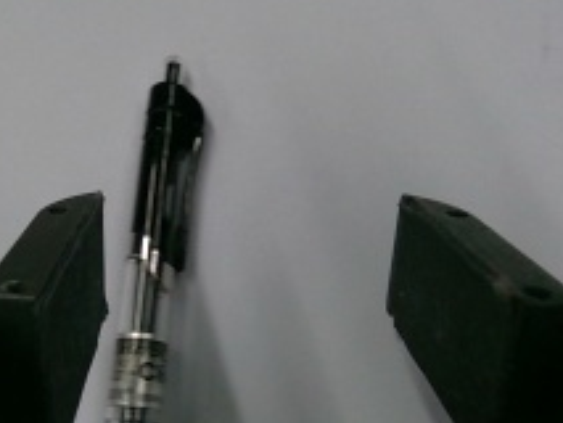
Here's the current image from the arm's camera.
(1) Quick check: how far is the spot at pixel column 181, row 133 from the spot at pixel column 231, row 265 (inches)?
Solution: 1.4 inches
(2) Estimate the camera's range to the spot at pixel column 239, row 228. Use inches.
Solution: 5.7 inches
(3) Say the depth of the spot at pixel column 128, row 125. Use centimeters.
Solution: 15.6 centimeters
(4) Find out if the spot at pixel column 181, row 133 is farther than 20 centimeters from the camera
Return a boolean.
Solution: false
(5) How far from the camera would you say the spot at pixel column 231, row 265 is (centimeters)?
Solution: 14.2 centimeters
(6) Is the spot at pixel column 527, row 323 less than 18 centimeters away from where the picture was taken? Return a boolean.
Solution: true
